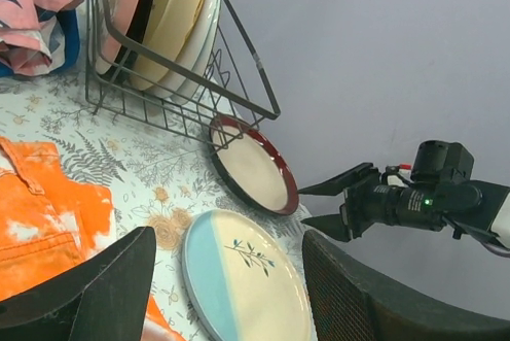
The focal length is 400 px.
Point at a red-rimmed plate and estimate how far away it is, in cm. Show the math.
Pixel: (254, 170)
Edge pixels: (213, 119), (289, 214)
Apparent size = √((289 - 213)² + (214 - 119)²) = 122 px
Physical size ≈ 19.7 cm
Distance = focal length × physical size / apparent size = 400 × 19.7 / 122 = 64.6 cm
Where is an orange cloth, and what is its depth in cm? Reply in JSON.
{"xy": [1, 222], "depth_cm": 28.4}
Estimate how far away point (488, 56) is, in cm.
60.7
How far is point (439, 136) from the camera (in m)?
0.662
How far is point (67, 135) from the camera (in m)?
0.435
